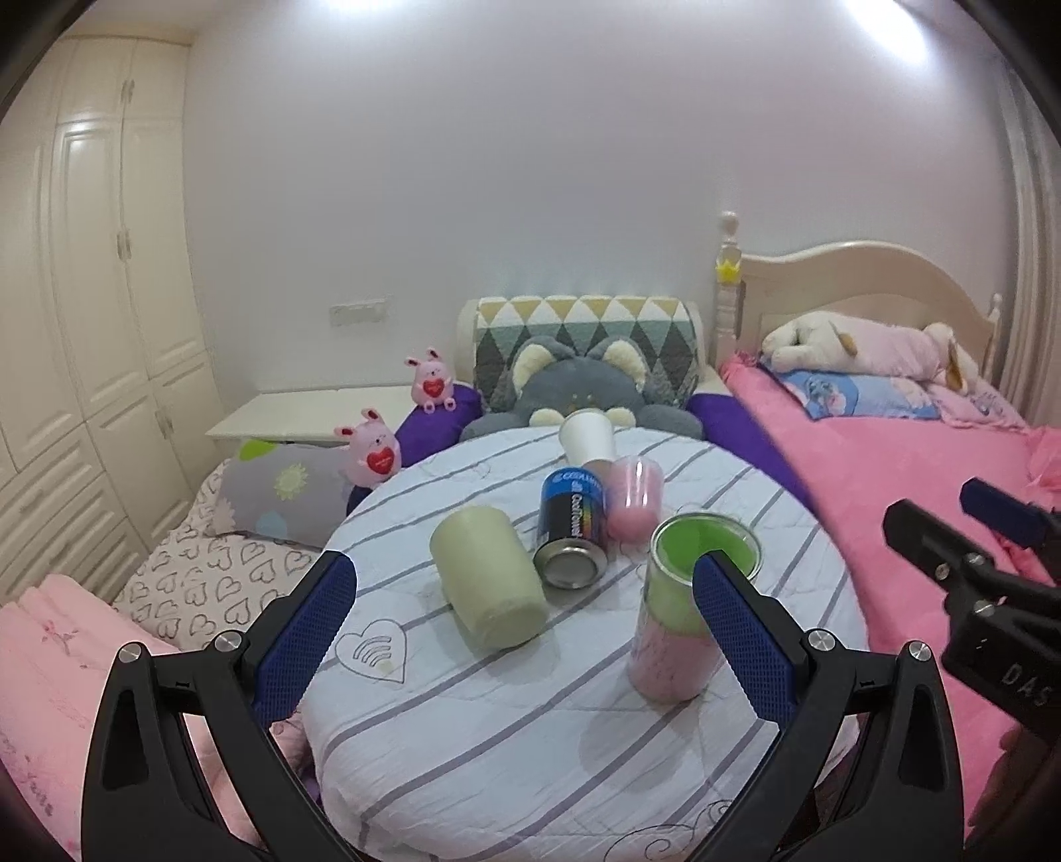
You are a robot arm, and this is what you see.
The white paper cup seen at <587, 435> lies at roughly 48 cm from the camera.
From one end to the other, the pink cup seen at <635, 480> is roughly 9 cm.
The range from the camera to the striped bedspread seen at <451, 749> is 21 cm.
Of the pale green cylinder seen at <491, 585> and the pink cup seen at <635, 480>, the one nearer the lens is the pale green cylinder.
